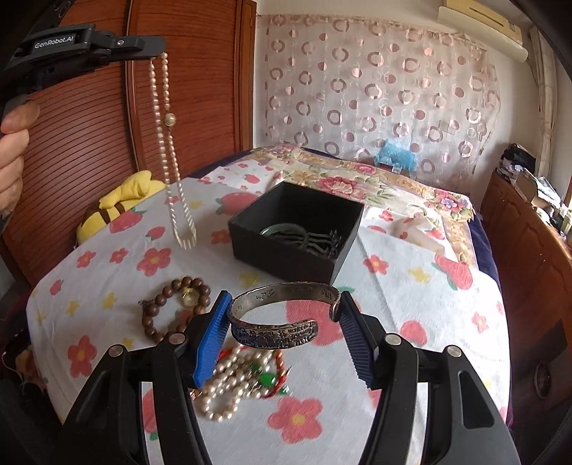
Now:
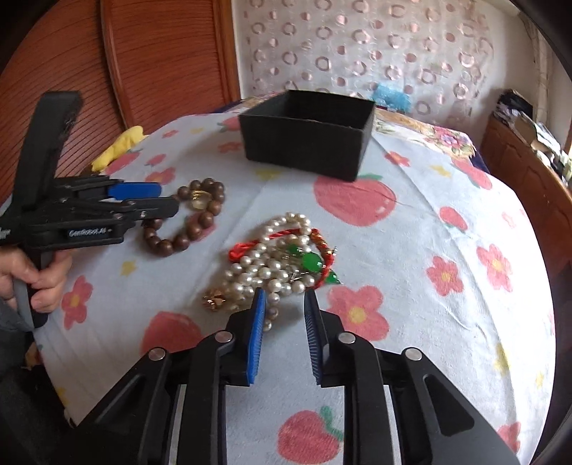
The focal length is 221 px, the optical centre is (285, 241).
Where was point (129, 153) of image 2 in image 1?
[133, 212]
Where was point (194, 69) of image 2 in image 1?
[209, 113]
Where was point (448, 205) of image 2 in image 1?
[413, 318]
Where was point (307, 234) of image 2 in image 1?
[270, 353]
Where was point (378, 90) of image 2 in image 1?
[385, 147]
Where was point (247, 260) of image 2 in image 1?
[221, 367]
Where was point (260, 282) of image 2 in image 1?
[228, 387]
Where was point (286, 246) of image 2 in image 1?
[251, 362]
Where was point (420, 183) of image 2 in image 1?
[392, 294]
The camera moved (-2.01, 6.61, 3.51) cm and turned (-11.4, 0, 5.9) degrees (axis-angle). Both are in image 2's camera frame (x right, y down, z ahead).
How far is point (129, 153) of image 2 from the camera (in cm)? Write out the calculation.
Match in image 1: (133, 212)
Lens distortion: too large to triangulate
Depth ≈ 30.9 cm
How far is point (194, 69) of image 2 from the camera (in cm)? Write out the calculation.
Match in image 1: (209, 113)
Lens distortion: too large to triangulate
Depth ≈ 81.2 cm
